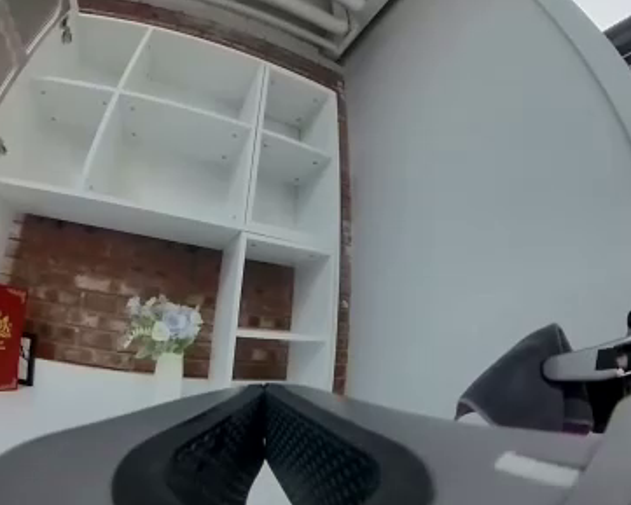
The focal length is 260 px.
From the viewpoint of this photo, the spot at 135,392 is 59.6 centimeters away.
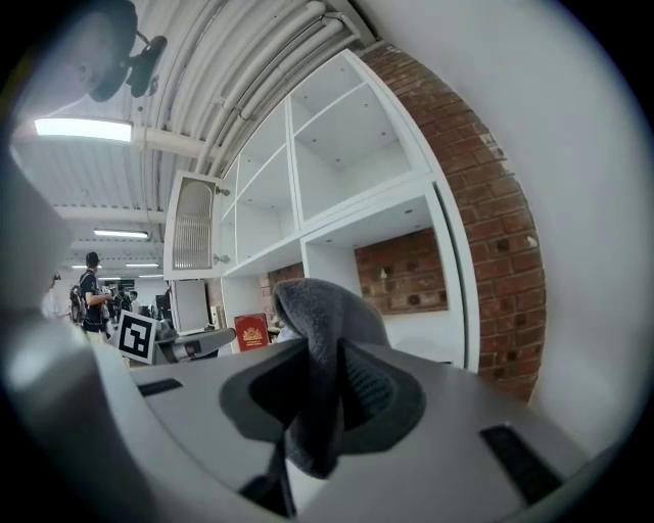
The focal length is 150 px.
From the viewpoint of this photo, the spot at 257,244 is 68.6 centimeters away.
